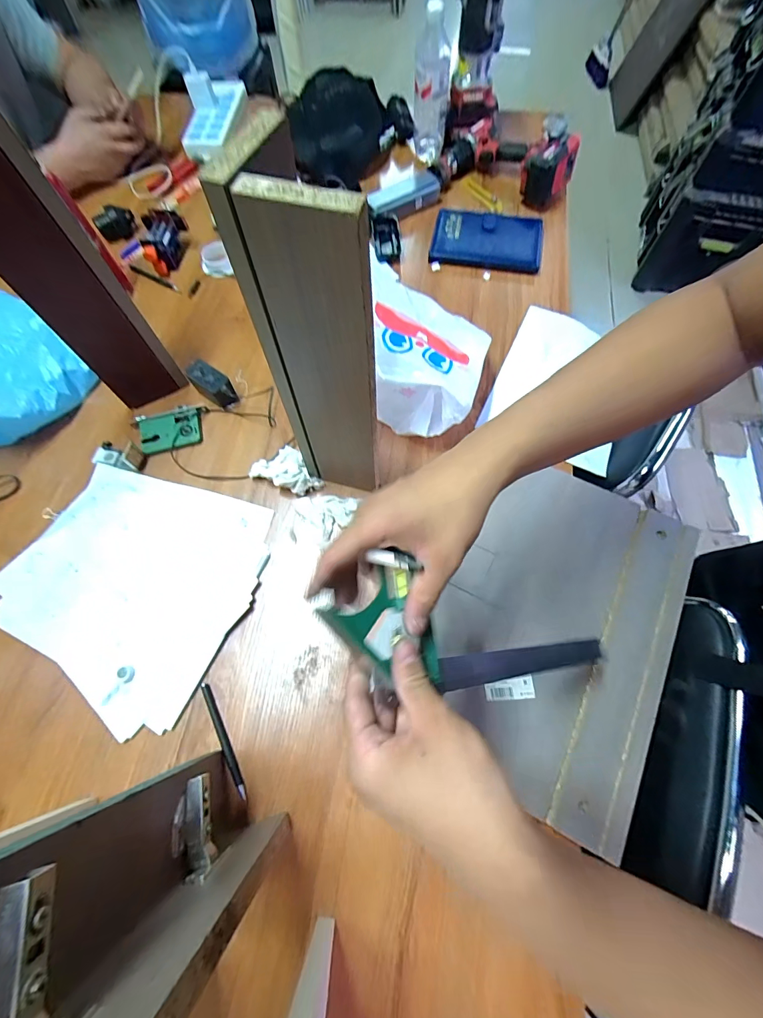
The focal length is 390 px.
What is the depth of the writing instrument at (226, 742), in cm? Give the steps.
Edges: (203, 683), (245, 803)
Physical span ~ 15.3 cm
Apparent span = sqrt((245 - 203)**2 + (803 - 683)**2) = 127 px
Distance from the camera = focal length * physical span / apparent span = 390 * 15.3 / 127 = 47.0 cm
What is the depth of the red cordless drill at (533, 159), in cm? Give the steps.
Edges: (446, 125), (575, 162)
Physical span ~ 29.3 cm
Apparent span = sqrt((575 - 446)**2 + (162 - 125)**2) = 134 px
Distance from the camera = focal length * physical span / apparent span = 390 * 29.3 / 134 = 85.3 cm
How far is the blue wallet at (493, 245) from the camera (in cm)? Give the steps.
Edges: (432, 234), (542, 247)
Physical span ~ 22.5 cm
Apparent span = sqrt((542 - 432)**2 + (247 - 234)**2) = 111 px
Distance from the camera = focal length * physical span / apparent span = 390 * 22.5 / 111 = 79.1 cm
